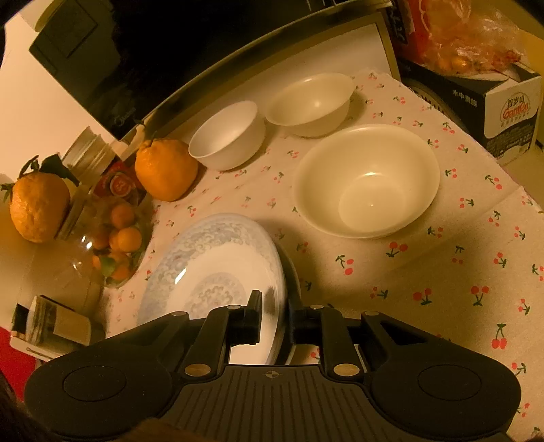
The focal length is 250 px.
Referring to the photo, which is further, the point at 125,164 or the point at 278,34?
the point at 125,164

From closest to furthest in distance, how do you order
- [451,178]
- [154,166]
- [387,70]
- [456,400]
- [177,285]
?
[456,400] < [451,178] < [177,285] < [154,166] < [387,70]

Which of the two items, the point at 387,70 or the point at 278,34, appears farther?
the point at 387,70

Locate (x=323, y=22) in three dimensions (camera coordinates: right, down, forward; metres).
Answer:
(0.076, -0.318, 0.276)

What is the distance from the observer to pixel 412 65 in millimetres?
421

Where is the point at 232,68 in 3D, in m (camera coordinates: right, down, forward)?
(-0.059, -0.245, 0.314)

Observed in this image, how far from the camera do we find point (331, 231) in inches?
6.54

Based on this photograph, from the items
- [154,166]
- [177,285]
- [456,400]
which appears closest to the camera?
[456,400]

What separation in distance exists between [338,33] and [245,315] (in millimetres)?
399

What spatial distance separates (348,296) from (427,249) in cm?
6.7

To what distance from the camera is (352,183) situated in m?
0.218

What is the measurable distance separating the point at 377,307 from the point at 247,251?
100mm

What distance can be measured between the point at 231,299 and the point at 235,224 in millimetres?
55

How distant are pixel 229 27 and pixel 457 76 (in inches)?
16.46

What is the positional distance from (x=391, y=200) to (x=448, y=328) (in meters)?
0.112

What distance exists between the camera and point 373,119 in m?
0.249

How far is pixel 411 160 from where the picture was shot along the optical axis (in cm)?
17.2

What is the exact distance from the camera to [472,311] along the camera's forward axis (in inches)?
4.79

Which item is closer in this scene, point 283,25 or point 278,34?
point 283,25

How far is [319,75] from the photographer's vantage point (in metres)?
0.278

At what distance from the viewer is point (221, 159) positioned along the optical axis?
0.957ft

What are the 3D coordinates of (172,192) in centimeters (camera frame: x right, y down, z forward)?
(-13.7, -5.8, 32.6)

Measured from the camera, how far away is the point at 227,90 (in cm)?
33.3
